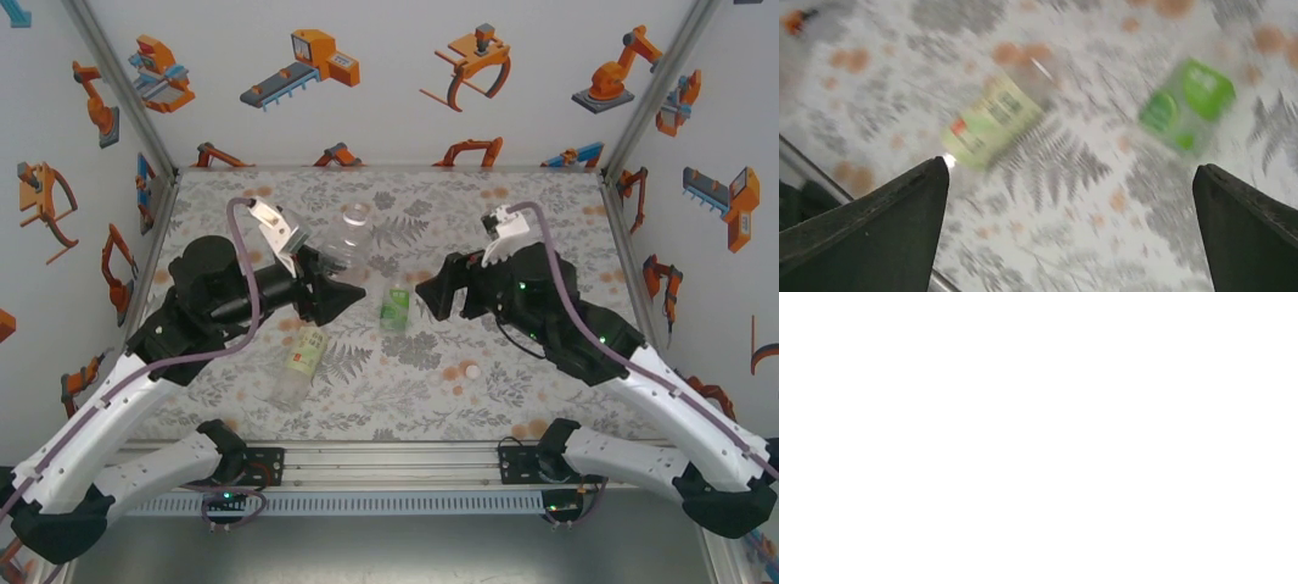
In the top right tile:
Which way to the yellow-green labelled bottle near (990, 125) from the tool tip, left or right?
I'm going with left.

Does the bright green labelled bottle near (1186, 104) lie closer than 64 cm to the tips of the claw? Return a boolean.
True

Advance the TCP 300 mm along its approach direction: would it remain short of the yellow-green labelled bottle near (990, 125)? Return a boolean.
False

